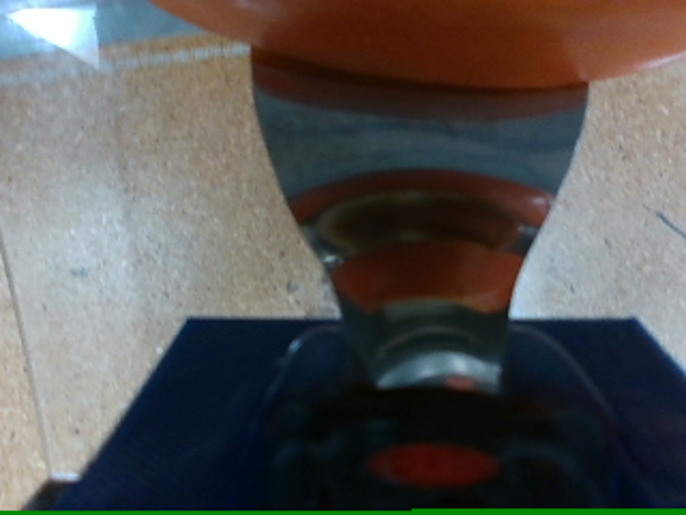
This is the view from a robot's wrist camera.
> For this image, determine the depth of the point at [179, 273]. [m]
0.242 metres.
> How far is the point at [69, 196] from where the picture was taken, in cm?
23.7 centimetres.
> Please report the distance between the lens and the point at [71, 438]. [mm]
247 millimetres.
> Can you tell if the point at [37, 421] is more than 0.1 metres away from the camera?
Yep.
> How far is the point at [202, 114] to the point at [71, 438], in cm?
13.0 centimetres.
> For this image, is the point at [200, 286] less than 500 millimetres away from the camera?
Yep.
